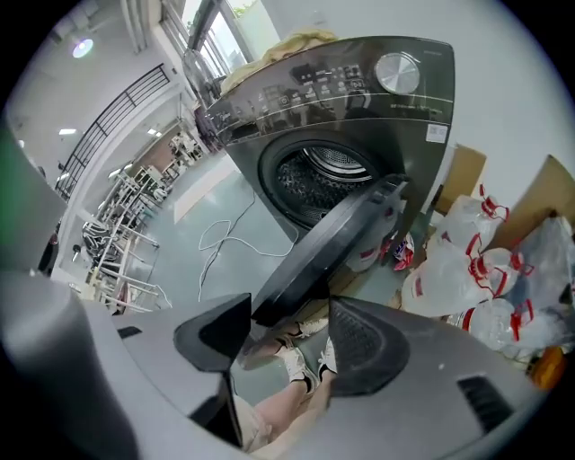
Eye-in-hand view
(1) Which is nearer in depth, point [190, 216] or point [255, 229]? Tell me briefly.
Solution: Closer: point [255, 229]
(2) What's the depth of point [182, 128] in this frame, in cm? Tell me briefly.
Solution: It's about 380 cm away.
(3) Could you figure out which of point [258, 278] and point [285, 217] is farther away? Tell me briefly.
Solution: Probably point [258, 278].
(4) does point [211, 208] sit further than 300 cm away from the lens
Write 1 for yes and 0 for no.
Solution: 0
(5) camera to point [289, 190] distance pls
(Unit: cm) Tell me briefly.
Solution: Roughly 59 cm from the viewpoint.
